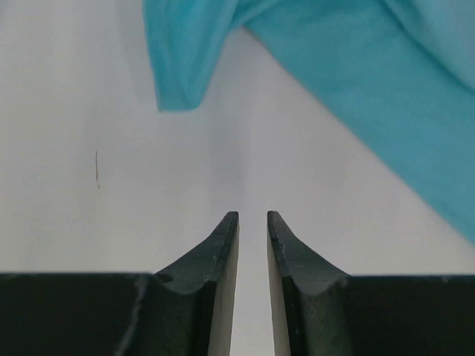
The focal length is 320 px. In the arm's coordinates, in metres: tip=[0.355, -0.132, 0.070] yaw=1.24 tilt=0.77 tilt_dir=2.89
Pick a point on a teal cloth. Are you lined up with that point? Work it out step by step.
Teal cloth: at (409, 61)
Going straight down, the gripper lands at: (259, 199)
Offset right in the image ≈ 0.087 m
Offset up in the image ≈ 0.082 m
Image right, in the arm's axes = (cos(yaw), sin(yaw)) = (cos(1.24), sin(1.24)) = (0.325, 0.946)
Image up, in the arm's axes = (-sin(yaw), cos(yaw)) = (-0.946, 0.325)
Move = offset right × image right + offset up × image up = 0.087 × (0.325, 0.946) + 0.082 × (-0.946, 0.325) = (-0.049, 0.109) m
Goal = tip + move = (0.355, -0.132) + (-0.049, 0.109) = (0.306, -0.023) m
Distance to move = √((-0.049)² + 0.109²) = 0.120 m
Lined up (within 0.02 m)? 0.120 ≥ 0.02, so no
